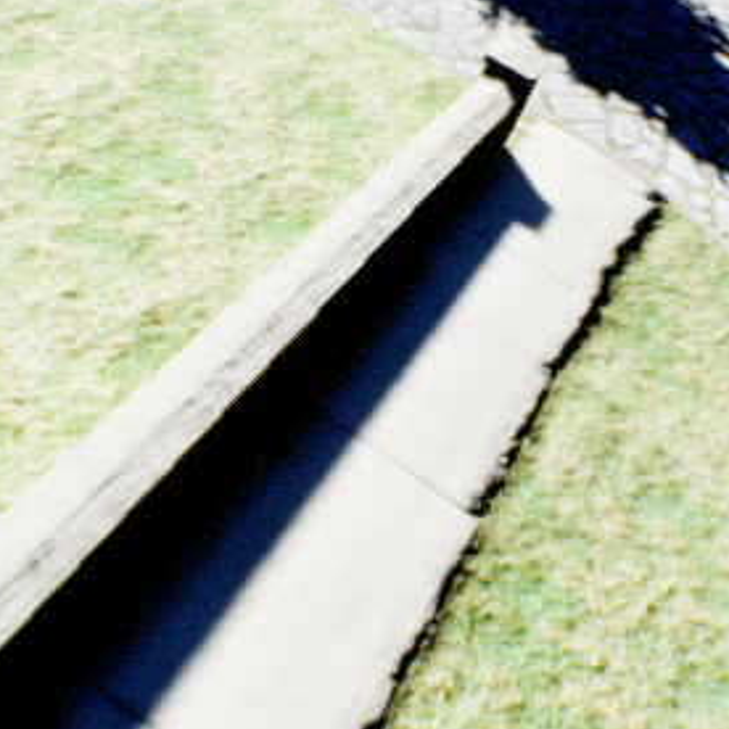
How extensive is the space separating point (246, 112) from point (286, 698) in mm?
4413

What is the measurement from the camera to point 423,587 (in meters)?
4.54

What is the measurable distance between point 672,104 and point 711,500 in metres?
5.16

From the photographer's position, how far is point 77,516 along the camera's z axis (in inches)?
136

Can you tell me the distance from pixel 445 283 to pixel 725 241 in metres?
3.05

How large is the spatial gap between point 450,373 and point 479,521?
100 centimetres

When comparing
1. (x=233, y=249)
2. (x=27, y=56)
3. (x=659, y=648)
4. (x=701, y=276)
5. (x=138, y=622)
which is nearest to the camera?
(x=138, y=622)

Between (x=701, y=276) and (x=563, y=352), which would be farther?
(x=701, y=276)

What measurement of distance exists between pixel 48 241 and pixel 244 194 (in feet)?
4.67

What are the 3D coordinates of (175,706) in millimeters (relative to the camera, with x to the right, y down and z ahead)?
(-786, 1392, 3890)

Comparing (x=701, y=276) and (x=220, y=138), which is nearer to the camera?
(x=220, y=138)

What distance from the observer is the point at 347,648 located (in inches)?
167

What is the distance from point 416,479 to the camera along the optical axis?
4.92 metres

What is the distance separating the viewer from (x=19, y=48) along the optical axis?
631 cm

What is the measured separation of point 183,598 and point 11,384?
150 cm

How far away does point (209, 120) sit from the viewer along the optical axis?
254 inches

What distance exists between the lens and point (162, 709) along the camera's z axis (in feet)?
12.7

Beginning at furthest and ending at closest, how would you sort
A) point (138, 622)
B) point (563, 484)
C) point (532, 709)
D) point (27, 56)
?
point (27, 56) > point (563, 484) > point (532, 709) > point (138, 622)

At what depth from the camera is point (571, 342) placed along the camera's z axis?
598 centimetres

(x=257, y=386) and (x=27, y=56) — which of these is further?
(x=27, y=56)

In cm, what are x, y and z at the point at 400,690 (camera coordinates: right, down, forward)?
(17, 145, 420)

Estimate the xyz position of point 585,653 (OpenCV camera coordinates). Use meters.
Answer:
(1.13, 1.42, 4.58)

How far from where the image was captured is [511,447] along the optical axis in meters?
5.25
